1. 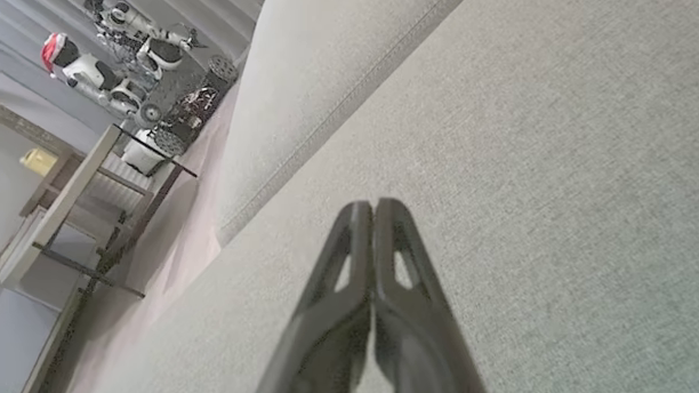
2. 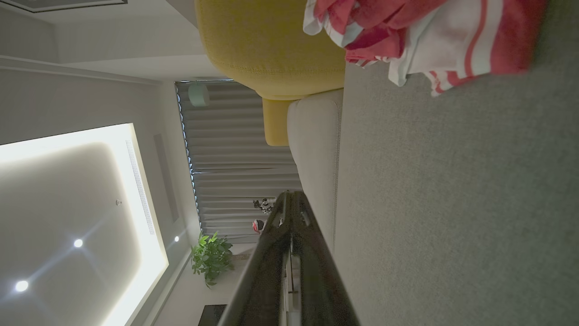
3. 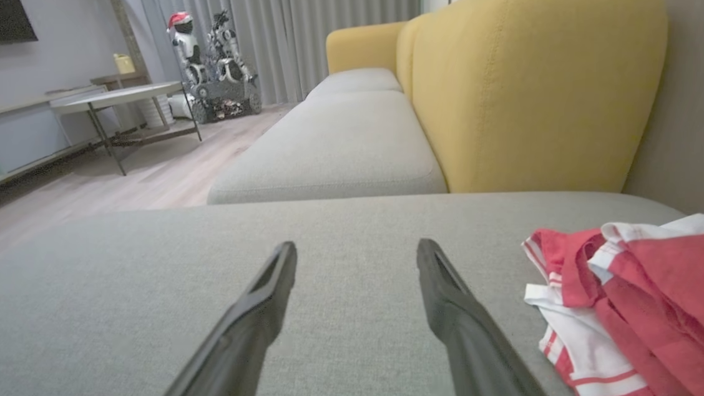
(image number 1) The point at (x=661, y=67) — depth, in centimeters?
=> 21.7 cm.
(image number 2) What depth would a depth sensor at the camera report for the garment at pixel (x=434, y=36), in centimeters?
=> 13.8 cm.
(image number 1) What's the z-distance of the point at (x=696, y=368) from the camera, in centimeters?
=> 15.8 cm.
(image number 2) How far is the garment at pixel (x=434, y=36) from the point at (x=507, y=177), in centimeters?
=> 9.6 cm.
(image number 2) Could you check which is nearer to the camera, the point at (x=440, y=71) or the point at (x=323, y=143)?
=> The point at (x=440, y=71).
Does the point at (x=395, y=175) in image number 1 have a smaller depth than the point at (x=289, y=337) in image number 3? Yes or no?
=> No.
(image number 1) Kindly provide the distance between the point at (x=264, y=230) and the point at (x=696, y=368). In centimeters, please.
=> 36.8 cm.
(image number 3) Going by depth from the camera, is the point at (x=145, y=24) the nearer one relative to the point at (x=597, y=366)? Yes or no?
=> No.
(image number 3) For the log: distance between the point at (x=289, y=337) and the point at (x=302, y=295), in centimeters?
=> 4.7 cm.
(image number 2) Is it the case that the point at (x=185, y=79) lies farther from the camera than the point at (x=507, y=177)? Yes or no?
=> Yes.
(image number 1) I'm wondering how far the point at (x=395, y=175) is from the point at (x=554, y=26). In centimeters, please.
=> 12.0 cm.
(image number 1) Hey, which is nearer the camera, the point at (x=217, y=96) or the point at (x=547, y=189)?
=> The point at (x=547, y=189).
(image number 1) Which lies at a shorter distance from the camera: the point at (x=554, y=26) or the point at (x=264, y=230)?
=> The point at (x=554, y=26).
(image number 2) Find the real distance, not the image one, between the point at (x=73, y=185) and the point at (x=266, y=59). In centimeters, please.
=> 247.0 cm.
